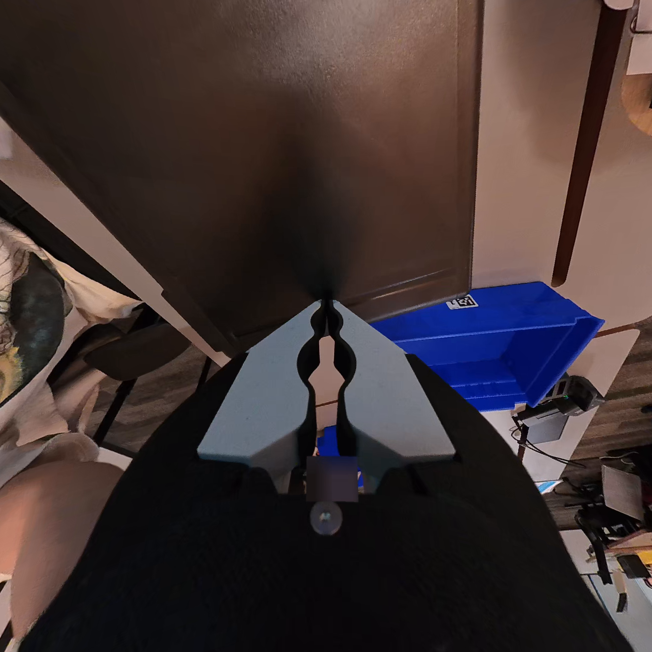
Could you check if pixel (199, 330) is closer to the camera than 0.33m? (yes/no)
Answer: Yes.
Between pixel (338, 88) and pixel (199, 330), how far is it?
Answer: 136mm.
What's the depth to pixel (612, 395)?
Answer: 2092mm.
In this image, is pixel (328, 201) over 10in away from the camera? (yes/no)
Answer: No.
